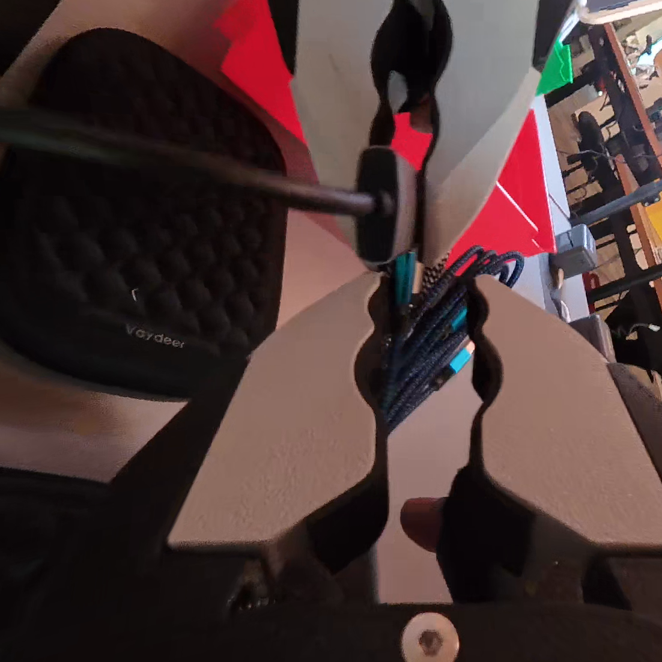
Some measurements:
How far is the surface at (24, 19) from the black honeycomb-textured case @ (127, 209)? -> ~161 millimetres.
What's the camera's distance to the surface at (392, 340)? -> ~131 millimetres.
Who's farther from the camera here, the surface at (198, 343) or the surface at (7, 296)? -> The surface at (198, 343).
